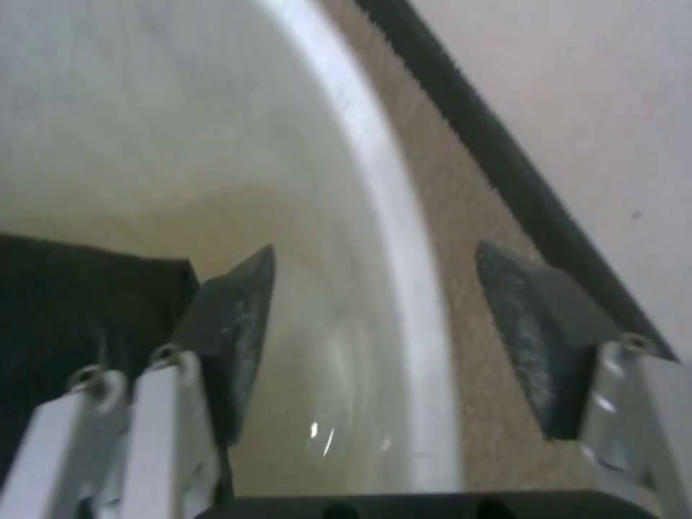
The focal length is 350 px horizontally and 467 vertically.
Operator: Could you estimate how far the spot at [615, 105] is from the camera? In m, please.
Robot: about 0.243 meters
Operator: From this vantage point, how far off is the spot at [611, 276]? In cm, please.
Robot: about 31.8 centimeters
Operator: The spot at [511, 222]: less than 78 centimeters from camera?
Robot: yes
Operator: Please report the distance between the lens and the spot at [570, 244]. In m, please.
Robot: about 0.334 meters
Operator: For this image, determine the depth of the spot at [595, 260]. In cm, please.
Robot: about 32.4 centimeters
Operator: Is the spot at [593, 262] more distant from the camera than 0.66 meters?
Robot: no
